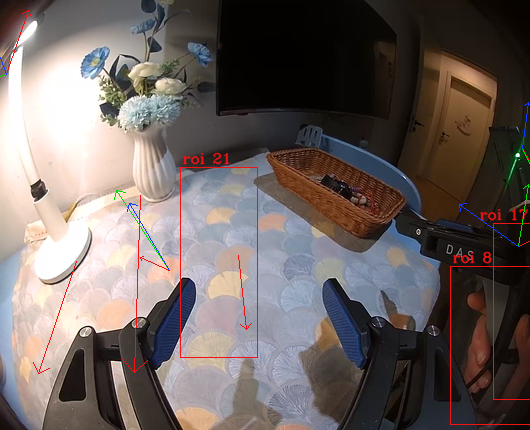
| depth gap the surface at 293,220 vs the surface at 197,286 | 5 inches. |
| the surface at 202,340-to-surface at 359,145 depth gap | 27 inches. |
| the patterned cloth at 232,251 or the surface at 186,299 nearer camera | The surface at 186,299. |
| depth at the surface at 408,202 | 18 inches. |
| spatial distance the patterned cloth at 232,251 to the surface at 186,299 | 8 inches. |
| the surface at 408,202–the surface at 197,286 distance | 21 inches. |
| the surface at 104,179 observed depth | 14 inches. |
